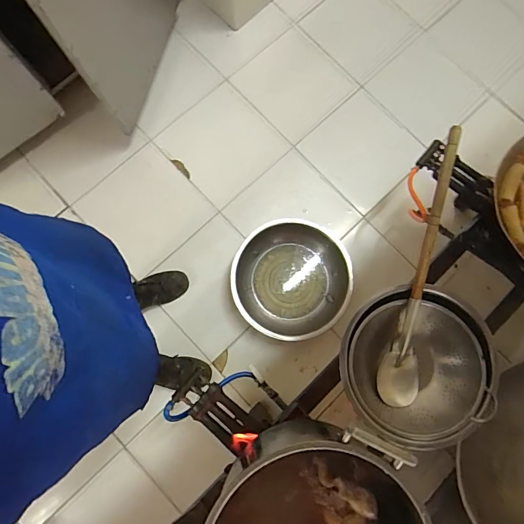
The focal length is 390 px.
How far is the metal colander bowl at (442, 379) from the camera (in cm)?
103.2
